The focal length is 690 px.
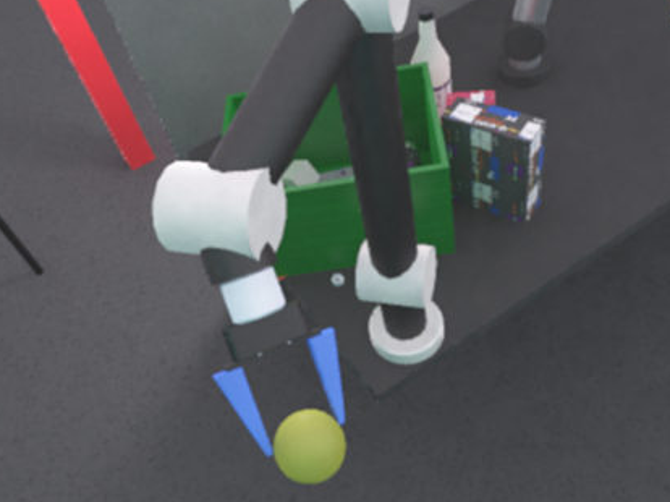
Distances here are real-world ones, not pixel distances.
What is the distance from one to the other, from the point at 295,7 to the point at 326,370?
0.38 m

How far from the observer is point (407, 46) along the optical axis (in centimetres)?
176.0

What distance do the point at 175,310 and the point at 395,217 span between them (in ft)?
4.49

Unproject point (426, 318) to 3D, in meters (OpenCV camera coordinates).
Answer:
(0.155, 0.113, 1.163)

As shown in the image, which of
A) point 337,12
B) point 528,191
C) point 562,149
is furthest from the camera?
point 562,149

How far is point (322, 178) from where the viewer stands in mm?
1478

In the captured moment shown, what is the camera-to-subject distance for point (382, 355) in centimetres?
117.5

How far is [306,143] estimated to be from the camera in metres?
1.46

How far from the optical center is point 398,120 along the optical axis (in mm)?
840

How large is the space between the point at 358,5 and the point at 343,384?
1333mm

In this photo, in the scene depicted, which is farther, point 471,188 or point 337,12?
point 471,188

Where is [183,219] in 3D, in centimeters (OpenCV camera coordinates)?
(-15.0, -3.1, 68.7)

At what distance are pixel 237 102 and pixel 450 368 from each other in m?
0.92

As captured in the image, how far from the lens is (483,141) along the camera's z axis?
1225 mm

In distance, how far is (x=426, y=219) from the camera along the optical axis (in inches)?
48.46

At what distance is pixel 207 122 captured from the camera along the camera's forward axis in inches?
67.11

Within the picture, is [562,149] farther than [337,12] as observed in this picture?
Yes
